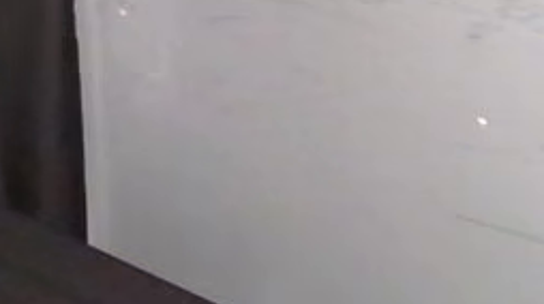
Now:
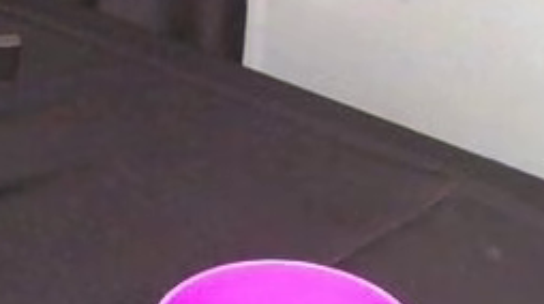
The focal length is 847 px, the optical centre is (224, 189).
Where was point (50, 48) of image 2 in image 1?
out of view
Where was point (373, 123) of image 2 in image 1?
[163, 290]
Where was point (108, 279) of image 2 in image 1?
out of view
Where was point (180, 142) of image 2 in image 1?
out of view
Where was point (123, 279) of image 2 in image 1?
out of view
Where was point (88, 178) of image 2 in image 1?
out of view
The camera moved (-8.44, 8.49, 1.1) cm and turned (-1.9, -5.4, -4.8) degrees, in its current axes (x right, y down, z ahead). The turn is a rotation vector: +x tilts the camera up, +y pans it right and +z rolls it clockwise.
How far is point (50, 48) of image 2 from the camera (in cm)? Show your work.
Match in image 1: out of view, so can't triangulate
Depth by eye ≈ 61.9 cm
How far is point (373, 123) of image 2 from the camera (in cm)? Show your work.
Match in image 1: (163, 290)
Lens distortion: small
Without the rotation = (163, 290) rotated by (1.9, 5.4, 4.8) degrees = (236, 259)
Shift in x = 236 - 373 = -137 px
Pixels from centre = 236 - 224 = 12 px
Depth = (focal length · move right - pixels from centre · move ahead) / shift = (847 · (-8.44) - 12 · 1.1) / (-137) = (-7148.68 - 13.2) / (-137) = -7161.88 / (-137) = 52.3 cm
